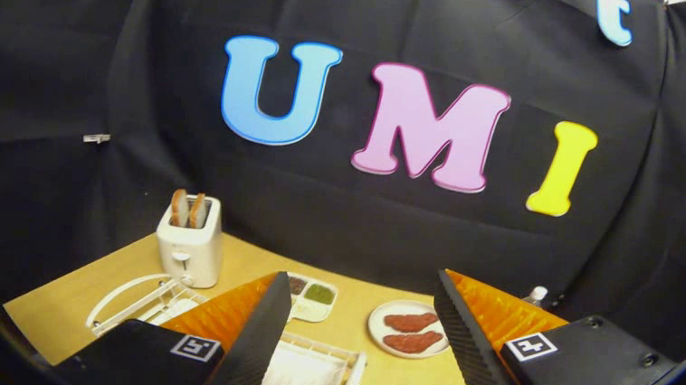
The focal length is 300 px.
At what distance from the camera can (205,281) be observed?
0.57m

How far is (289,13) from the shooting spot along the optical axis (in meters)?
0.64

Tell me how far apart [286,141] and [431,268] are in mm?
574

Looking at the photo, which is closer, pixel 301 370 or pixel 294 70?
pixel 301 370

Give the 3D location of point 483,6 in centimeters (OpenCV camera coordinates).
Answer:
(35.0, -53.0, 54.3)

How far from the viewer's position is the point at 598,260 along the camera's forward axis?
0.73 metres

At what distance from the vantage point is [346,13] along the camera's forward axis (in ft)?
2.03

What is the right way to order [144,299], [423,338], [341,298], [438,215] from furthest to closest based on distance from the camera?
[438,215]
[341,298]
[423,338]
[144,299]

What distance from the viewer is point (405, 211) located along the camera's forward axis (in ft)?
2.50

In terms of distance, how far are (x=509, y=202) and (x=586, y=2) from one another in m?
0.75

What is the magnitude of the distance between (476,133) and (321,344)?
643 millimetres

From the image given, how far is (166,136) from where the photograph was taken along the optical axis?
849 mm

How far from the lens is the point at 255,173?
80.8 centimetres

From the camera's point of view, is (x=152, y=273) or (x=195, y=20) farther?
(x=195, y=20)

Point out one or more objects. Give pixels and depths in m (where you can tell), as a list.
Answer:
- white toaster [190, 243]: 0.518 m
- wooden table [72, 313]
- two-well sauce dish [312, 297]: 0.637 m

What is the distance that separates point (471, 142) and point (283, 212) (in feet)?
1.80

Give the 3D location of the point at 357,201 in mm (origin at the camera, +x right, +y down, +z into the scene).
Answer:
(38, 29, 777)

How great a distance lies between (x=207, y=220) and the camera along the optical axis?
593 millimetres
